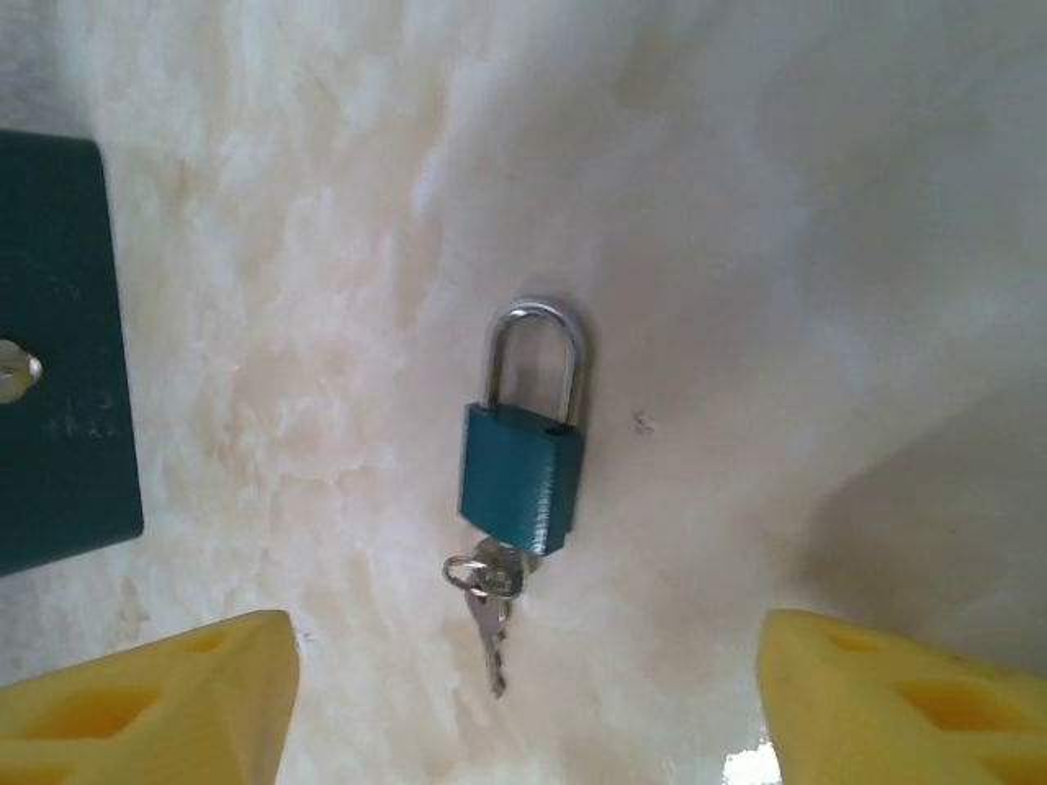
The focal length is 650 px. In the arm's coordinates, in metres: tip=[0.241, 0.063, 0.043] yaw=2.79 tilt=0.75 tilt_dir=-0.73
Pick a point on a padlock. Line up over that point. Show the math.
Padlock: at (521, 457)
Going straight down, the gripper lands at: (649, 561)
Gap right in the picture ~ -0.022 m
Gap up in the picture ~ 0.019 m
Picture right, in the arm's axes = (cos(yaw), sin(yaw)) = (cos(2.79), sin(2.79)) = (-0.939, 0.344)
Picture up, in the arm's axes = (-sin(yaw), cos(yaw)) = (-0.344, -0.939)
Move = gap right * picture right + gap up * picture up = -0.022 * (-0.939, 0.344) + 0.019 * (-0.344, -0.939) = (0.014, -0.025) m
Target = tip + move = (0.241, 0.063) + (0.014, -0.025) = (0.255, 0.038) m
Length of the move = sqrt(0.014**2 + (-0.025)**2) = 0.029 m
Lined up to begin with (within 0.02 m)? 0.029 >= 0.02, so no
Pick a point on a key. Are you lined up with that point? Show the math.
Key: at (488, 609)
Going straight down, the gripper lands at: (649, 561)
Gap right in the picture ~ -0.040 m
Gap up in the picture ~ -0.023 m
Picture right, in the arm's axes = (cos(yaw), sin(yaw)) = (cos(2.79), sin(2.79)) = (-0.939, 0.344)
Picture up, in the arm's axes = (-sin(yaw), cos(yaw)) = (-0.344, -0.939)
Move = gap right * picture right + gap up * picture up = -0.040 * (-0.939, 0.344) + (-0.023) * (-0.344, -0.939) = (0.045, 0.008) m
Target = tip + move = (0.241, 0.063) + (0.045, 0.008) = (0.286, 0.071) m
Length of the move = sqrt(0.045**2 + 0.008**2) = 0.046 m
Lined up (within 0.02 m)? 0.046 >= 0.02, so no
